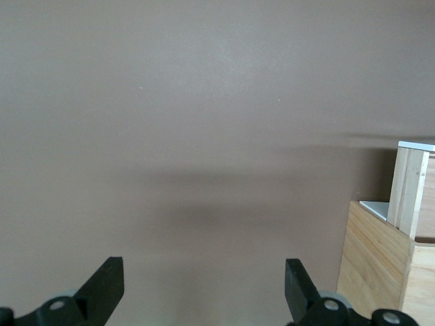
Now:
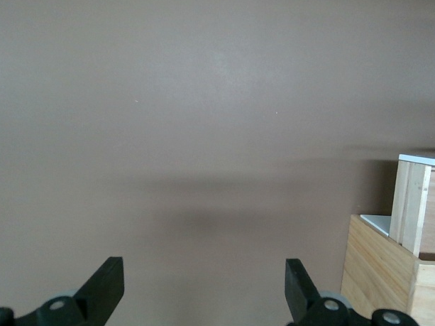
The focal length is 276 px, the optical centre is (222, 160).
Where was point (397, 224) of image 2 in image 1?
[394, 208]
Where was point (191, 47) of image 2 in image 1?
[195, 34]
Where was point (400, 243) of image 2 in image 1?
[397, 227]
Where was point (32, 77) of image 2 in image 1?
[38, 63]
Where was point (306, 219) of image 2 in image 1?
[306, 204]
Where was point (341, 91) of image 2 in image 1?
[343, 79]
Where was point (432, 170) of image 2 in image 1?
[430, 156]
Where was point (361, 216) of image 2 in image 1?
[360, 202]
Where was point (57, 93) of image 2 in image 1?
[63, 79]
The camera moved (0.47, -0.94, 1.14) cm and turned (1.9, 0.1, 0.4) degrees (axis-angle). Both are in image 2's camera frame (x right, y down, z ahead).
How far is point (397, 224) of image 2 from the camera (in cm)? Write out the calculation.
In image 1: (394, 208)
Lens distortion: small
Corrected for the turn = (394, 208) rotated by (-1.9, -0.1, -0.4) degrees = (395, 216)
Shift in y = 216 - 224 = -8 px, too small to triangulate
Estimated depth ≈ 44.8 cm
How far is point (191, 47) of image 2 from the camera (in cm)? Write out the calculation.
In image 1: (195, 34)
Lens distortion: small
Corrected for the turn = (195, 34) rotated by (-1.9, -0.1, -0.4) degrees = (194, 45)
Shift in x = 194 - 191 = 3 px, too small to triangulate
Estimated depth ≈ 51.8 cm
